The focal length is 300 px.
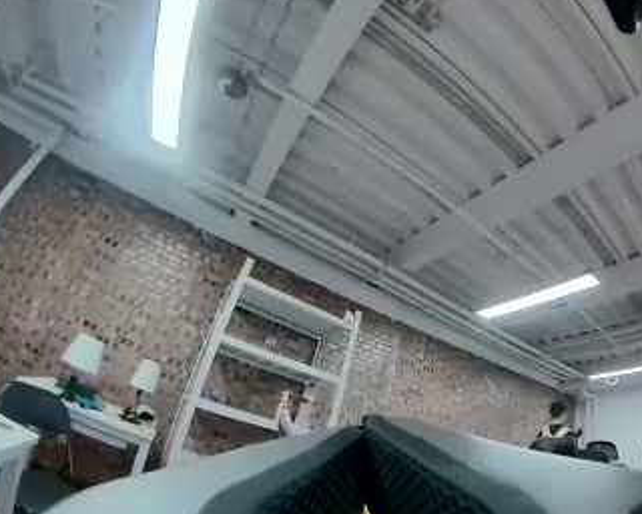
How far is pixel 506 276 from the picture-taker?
287.8 cm

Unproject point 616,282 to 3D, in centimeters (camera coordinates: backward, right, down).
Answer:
(-211.3, 282.9, 20.6)

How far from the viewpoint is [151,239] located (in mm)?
2428

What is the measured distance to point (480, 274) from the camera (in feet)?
9.808

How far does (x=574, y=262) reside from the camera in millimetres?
2348

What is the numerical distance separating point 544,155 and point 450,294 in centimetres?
221.6

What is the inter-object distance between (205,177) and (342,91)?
126.2 centimetres

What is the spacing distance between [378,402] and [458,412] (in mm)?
1176

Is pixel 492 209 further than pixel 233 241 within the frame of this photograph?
No

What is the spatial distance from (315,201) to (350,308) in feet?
3.618

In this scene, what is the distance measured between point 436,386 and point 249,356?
2.127 m

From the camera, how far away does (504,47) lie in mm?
1270

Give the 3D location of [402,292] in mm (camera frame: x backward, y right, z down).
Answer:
(-3020, 833, 361)

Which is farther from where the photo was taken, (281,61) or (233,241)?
(233,241)

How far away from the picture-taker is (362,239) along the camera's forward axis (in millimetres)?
3143

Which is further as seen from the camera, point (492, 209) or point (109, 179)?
point (109, 179)

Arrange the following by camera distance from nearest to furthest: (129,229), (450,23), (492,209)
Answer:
(450,23), (492,209), (129,229)

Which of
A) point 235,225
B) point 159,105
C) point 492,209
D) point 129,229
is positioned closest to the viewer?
point 159,105

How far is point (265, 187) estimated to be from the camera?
233.6cm

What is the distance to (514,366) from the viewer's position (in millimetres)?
3763

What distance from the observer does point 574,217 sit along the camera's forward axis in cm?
196.0

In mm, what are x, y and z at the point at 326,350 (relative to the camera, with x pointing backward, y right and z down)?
(-2712, 36, 860)

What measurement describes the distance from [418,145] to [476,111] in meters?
0.471
